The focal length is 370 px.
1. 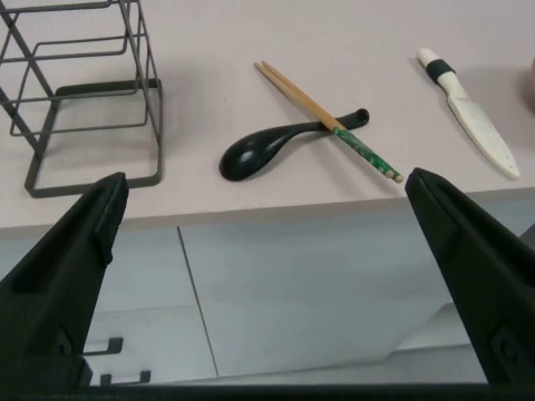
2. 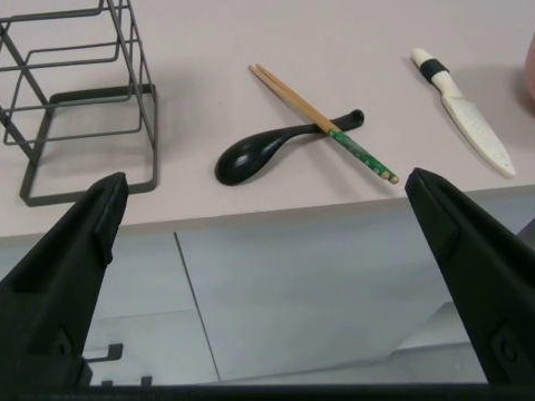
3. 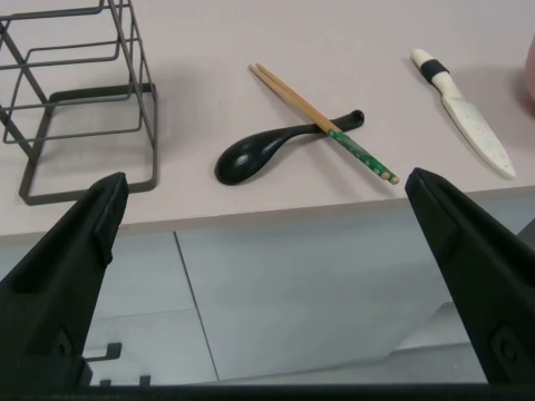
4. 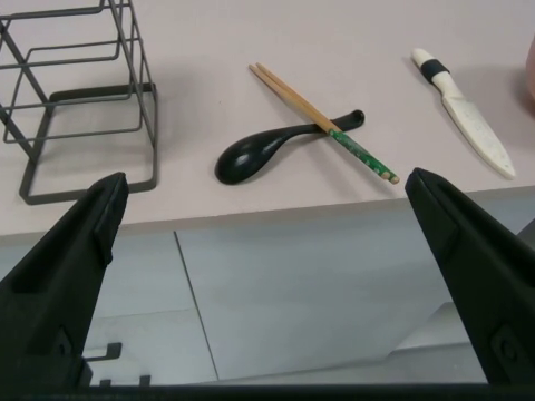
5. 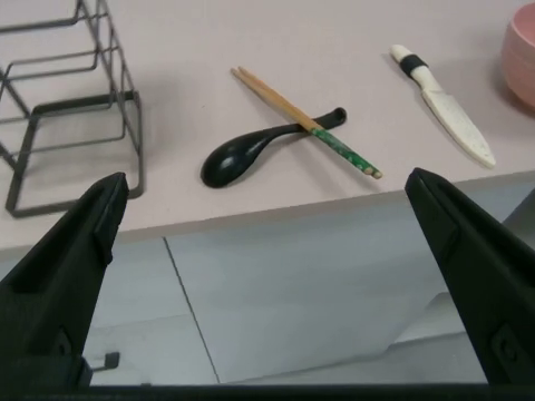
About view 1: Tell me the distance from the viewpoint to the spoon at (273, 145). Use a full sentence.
Relative to the camera, the spoon at (273, 145) sits at a depth of 312 mm.
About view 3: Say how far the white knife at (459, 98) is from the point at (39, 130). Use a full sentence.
The point at (39, 130) lies at a distance from the white knife at (459, 98) of about 422 mm.
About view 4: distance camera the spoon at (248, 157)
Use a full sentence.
The spoon at (248, 157) appears at a camera distance of 305 mm.
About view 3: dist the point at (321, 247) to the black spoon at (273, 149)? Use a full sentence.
The distance from the point at (321, 247) to the black spoon at (273, 149) is 121 mm.
